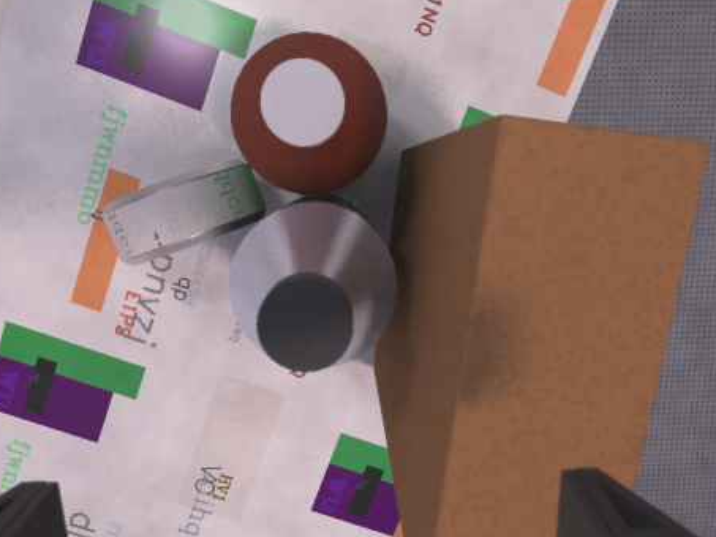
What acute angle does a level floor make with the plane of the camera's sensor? around 8 deg
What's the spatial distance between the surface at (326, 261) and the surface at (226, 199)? around 12.7 centimeters
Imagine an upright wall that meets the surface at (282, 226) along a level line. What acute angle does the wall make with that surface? around 26 deg
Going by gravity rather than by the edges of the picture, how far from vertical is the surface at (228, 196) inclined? around 44 deg
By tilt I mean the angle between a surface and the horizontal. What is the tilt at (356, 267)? around 64 deg
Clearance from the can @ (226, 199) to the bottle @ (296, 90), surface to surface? around 0.8 centimeters
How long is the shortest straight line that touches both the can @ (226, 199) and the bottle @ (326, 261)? around 0.4 centimeters
